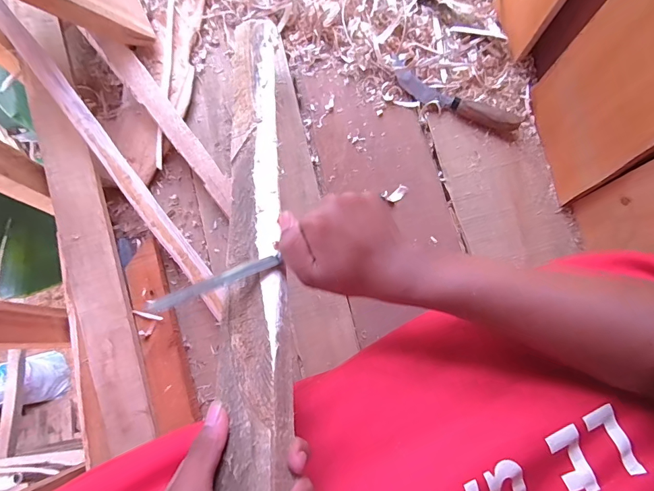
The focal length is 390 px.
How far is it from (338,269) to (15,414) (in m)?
1.802

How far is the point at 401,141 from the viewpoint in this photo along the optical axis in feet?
1.933

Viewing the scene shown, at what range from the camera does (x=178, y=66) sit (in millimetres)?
606

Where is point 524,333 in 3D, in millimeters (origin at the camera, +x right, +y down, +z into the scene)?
(171, 76, 326)

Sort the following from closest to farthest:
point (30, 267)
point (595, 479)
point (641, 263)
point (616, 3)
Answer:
point (595, 479) < point (641, 263) < point (616, 3) < point (30, 267)

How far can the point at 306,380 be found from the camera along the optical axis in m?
0.392

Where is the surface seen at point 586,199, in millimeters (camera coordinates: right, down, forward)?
(344, -59, 509)

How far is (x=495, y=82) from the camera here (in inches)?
23.29

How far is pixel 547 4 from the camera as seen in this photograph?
0.507m

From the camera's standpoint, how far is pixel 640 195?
0.430 metres

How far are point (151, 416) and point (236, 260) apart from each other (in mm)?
261

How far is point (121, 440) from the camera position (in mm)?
454

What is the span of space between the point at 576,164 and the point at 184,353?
0.575 metres

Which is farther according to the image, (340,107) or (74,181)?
(340,107)

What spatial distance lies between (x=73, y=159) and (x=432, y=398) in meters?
0.534

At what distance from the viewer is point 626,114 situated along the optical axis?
420 mm

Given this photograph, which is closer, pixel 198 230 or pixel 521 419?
pixel 521 419

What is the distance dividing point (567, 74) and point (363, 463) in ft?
1.668

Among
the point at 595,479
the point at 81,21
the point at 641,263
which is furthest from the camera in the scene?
the point at 81,21

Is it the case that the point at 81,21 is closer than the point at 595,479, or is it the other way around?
the point at 595,479

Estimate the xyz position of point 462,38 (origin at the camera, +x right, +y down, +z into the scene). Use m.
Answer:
(0.207, -0.313, 0.604)

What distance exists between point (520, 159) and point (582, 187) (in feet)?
0.315

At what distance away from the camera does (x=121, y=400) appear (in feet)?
1.515
